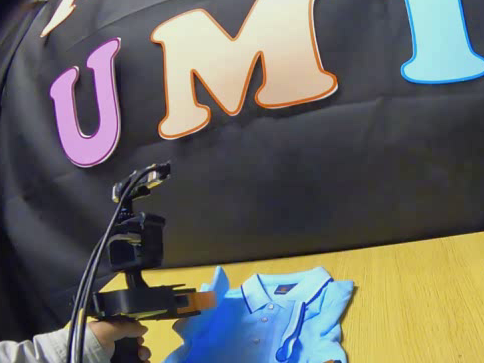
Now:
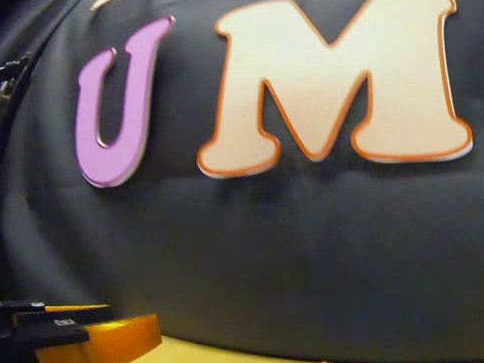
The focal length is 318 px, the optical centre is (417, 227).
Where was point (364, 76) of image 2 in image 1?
[259, 54]
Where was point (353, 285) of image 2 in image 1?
[272, 195]
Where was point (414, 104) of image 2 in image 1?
[293, 66]
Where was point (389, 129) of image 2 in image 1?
[278, 86]
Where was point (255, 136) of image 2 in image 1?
[193, 107]
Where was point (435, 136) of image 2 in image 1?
[310, 85]
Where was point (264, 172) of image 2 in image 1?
[203, 128]
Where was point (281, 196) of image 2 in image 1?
[218, 142]
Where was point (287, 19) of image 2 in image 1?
[201, 23]
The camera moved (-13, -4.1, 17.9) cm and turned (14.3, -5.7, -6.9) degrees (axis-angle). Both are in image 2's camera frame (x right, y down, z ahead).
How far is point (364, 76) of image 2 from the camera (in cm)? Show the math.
Same point in image 1: (259, 54)
Lens distortion: too large to triangulate
Depth by eye ≈ 35.3 cm
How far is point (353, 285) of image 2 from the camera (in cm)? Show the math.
Same point in image 1: (272, 195)
Lens distortion: too large to triangulate
Depth by eye ≈ 39.8 cm
